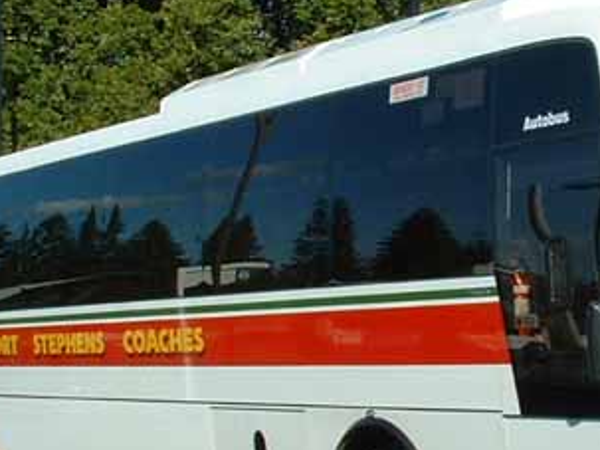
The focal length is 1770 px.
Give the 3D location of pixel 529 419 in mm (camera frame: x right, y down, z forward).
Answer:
(1254, 1061, 9618)

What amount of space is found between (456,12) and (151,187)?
12.4 feet

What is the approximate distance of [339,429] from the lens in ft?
37.4

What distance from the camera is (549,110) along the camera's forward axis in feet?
31.3

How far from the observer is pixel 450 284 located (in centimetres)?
1027

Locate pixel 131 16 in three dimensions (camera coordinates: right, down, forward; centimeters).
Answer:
(-318, -394, 3398)

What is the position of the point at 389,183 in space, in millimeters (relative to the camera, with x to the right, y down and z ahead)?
(548, -256, 10891)

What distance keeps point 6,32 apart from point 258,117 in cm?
2322

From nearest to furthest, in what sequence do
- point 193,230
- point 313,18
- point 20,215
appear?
point 193,230 → point 20,215 → point 313,18

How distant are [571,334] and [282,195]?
3216mm

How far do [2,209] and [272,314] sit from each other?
531cm

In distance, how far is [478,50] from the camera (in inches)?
402

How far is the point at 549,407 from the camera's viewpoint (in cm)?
945

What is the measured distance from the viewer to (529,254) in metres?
9.57

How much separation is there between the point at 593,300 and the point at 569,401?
60 cm

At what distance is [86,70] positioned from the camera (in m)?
34.2

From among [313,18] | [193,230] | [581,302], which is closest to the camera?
[581,302]

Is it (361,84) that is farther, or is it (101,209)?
(101,209)

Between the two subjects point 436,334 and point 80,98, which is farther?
point 80,98

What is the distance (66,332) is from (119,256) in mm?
1306

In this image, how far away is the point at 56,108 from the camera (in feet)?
112

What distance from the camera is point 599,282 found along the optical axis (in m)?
8.99
